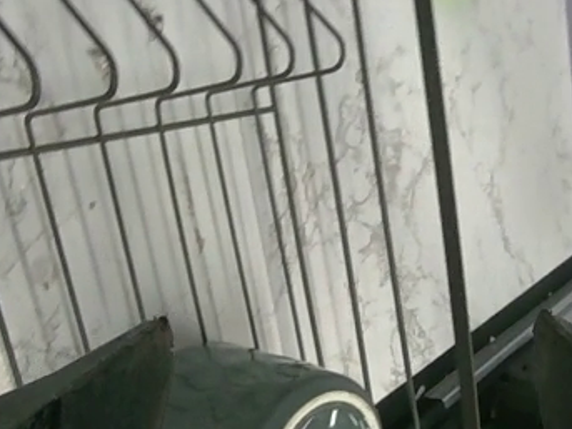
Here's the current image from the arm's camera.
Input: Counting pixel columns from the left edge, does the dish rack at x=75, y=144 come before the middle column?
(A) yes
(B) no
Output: (A)
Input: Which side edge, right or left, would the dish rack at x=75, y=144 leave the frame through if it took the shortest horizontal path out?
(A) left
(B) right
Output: (A)
